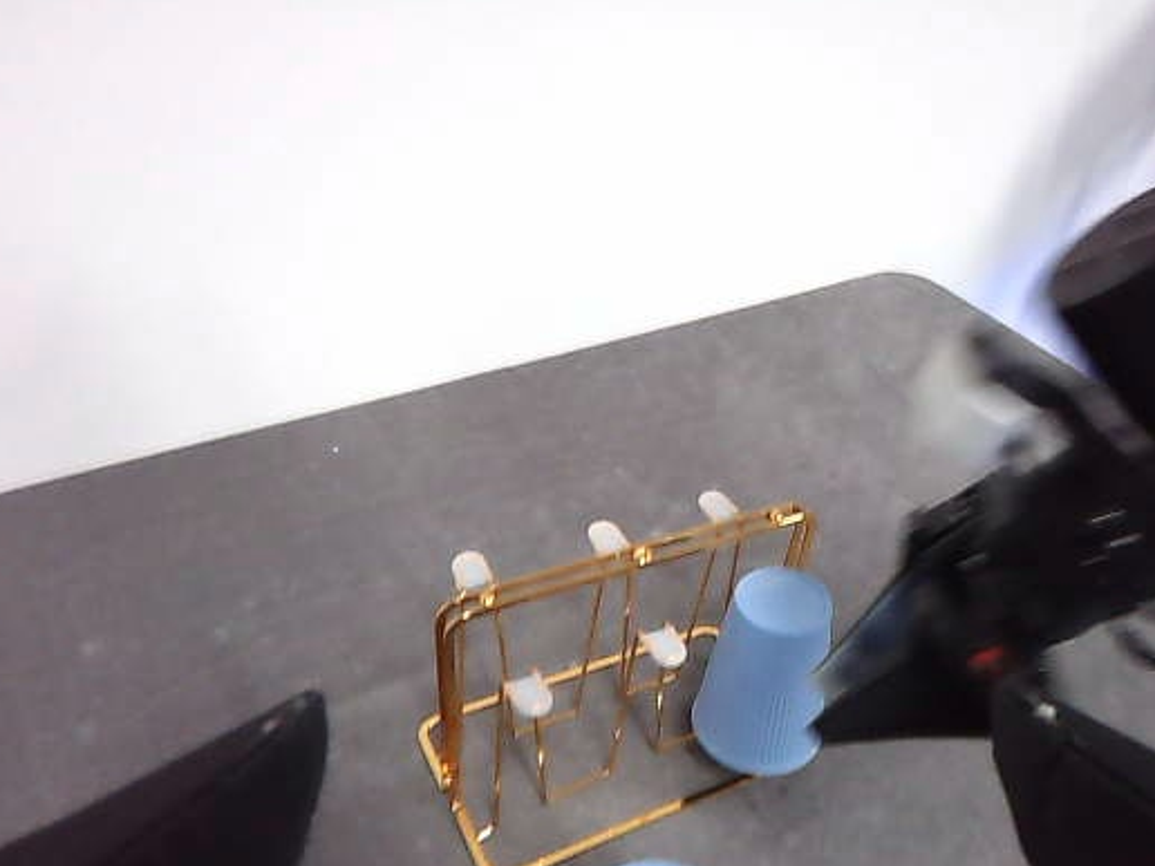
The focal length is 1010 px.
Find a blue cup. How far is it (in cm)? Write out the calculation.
Position in the image: (757, 703)
Endpoints: (752, 773), (771, 566)
Apparent size = √((771 − 752)² + (773 − 566)²) = 208 px
True size ≈ 12.9 cm
Distance from the camera = focal length × true size / apparent size = 1010 × 12.9 / 208 = 62.6 cm
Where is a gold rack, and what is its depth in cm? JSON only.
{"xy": [522, 692], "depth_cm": 51.2}
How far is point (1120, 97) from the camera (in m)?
1.280
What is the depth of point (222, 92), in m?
0.697
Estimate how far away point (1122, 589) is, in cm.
35.4
